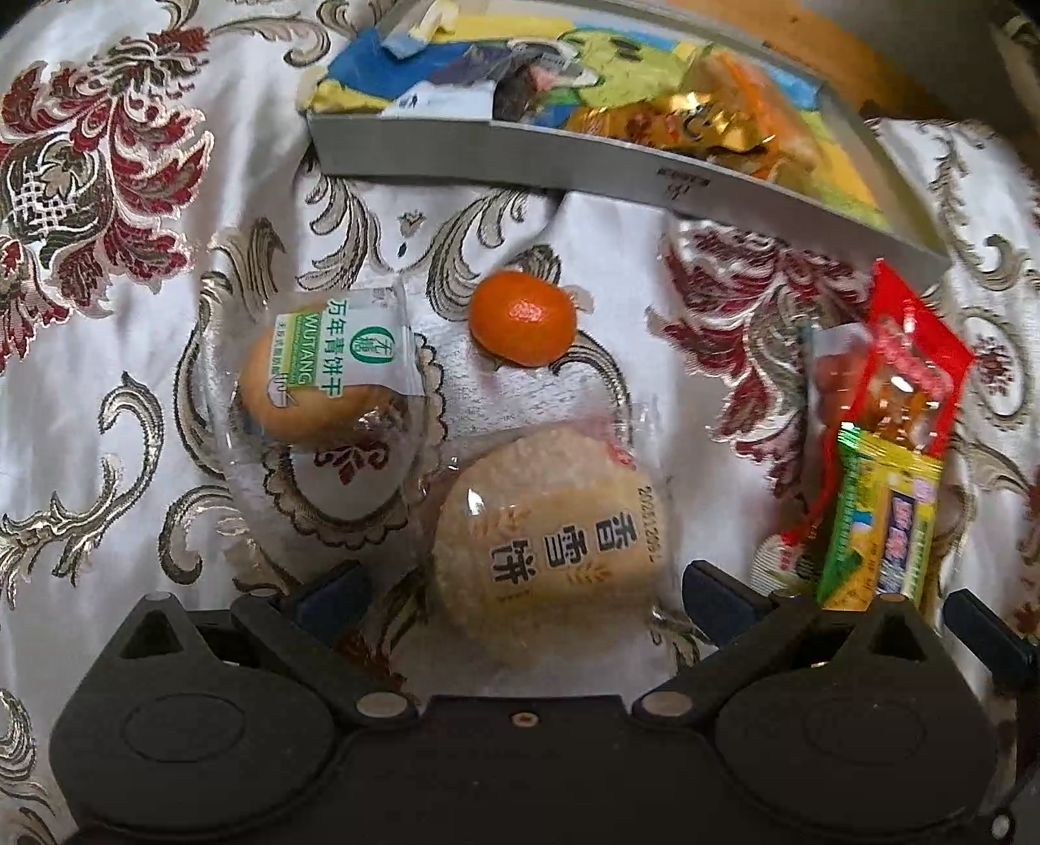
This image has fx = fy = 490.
Operator: Determine the distance from the round rice cake at (x=550, y=530) to the floral cloth at (x=130, y=364). [inches] Answer in a sentence.
Robot: My estimate is 6 inches.
Operator: Would the small mandarin at (x=524, y=319) make it through a 3 inches-wide passage?
Robot: yes
Operator: What's the as-the-crow-flies distance from the small mandarin at (x=524, y=319) to the shallow grey tray at (x=585, y=173)? [inches] Tell me briefly.
Robot: Roughly 4 inches.
Operator: Tell me which of the wrapped biscuit at (x=325, y=371) and the shallow grey tray at (x=585, y=173) sits nearer to the lens. Tell me briefly.
Robot: The wrapped biscuit, it seems.
